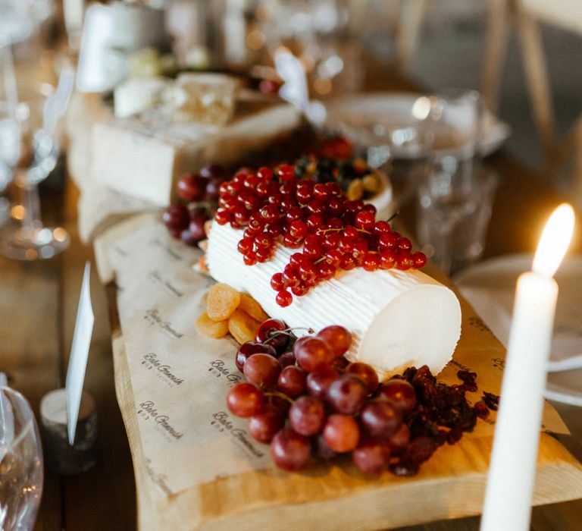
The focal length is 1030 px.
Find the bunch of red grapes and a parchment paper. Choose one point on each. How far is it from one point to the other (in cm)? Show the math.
Bunch of red grapes: pixel (342, 403), depth: about 64.6 cm
Parchment paper: pixel (208, 367), depth: about 76.6 cm
Offset across the image: about 9.5 cm
Depth offset = 76.6 - 64.6 = 12.0 cm
Total distance = sqrt(offset across the image^2 + depth offset^2) = sqrt(9.5^2 + 12.0^2) = 15.3 cm
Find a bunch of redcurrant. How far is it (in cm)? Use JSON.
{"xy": [308, 229], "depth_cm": 77.1}
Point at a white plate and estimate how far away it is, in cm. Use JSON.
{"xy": [403, 115], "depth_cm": 147.2}
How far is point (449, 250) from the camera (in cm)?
114.3
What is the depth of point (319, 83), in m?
1.698
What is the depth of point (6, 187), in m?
1.289
